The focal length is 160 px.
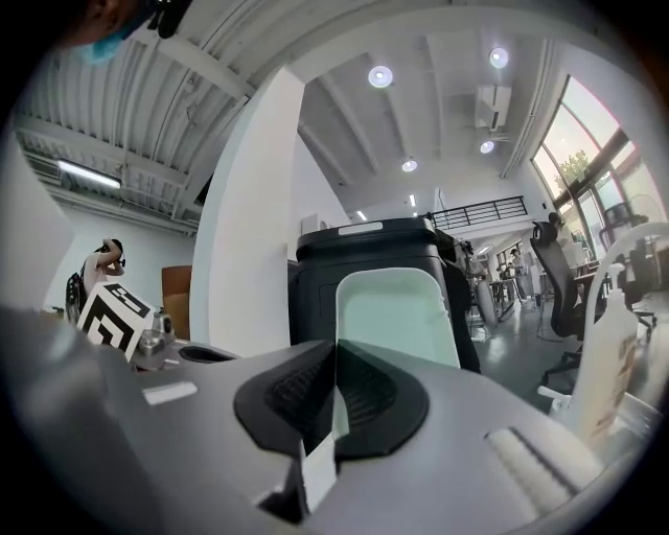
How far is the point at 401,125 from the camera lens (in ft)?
11.39

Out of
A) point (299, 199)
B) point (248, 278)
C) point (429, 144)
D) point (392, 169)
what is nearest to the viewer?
point (248, 278)

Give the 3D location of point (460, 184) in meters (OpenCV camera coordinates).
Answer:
(4.484, -2.884, 4.514)

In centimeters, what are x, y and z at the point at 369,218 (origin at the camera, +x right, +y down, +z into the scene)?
(139.8, -193.4, 659.9)

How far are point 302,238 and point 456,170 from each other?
21.647 feet

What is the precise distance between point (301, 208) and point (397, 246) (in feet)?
5.95

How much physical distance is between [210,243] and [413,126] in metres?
5.59

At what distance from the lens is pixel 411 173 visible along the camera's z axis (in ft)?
16.24

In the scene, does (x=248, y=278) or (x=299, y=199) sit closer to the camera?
(x=248, y=278)

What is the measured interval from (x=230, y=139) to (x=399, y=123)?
16.577 feet

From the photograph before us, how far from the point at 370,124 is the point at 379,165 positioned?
1515 millimetres

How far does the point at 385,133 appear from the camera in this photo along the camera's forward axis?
12.541ft

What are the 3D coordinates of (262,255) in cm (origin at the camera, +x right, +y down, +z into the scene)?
(-21.1, -2.3, 42.3)

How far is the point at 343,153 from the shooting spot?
455.5 centimetres

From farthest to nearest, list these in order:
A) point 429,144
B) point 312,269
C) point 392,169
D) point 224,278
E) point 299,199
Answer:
point 392,169
point 429,144
point 299,199
point 312,269
point 224,278

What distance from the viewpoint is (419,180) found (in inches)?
201.27

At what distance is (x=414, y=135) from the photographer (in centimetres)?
367.0

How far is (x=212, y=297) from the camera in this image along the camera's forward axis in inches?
11.15

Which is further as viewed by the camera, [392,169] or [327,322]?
[392,169]

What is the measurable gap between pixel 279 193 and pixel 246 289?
351 millimetres

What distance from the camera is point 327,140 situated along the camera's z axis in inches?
162.02

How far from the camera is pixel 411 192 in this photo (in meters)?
5.52

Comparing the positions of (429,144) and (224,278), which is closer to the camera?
(224,278)
